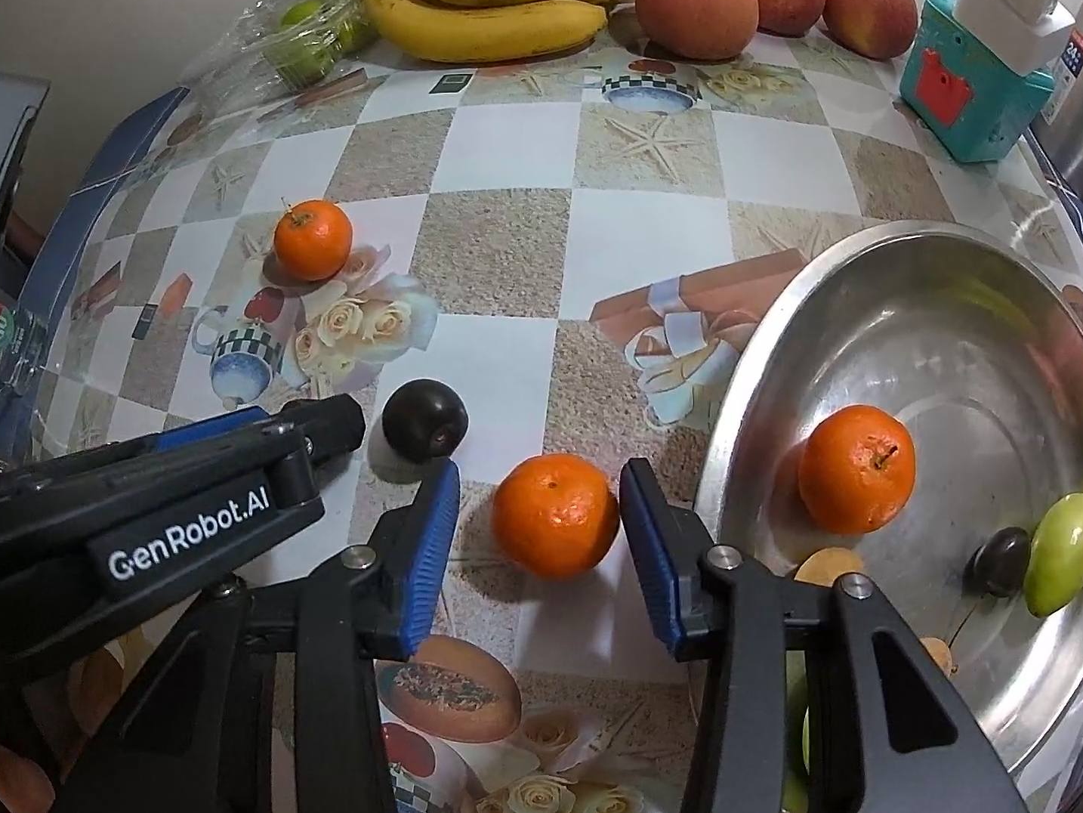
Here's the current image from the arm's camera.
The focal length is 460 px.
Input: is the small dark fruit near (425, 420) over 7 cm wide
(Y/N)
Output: N
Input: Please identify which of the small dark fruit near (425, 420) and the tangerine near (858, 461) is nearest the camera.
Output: tangerine
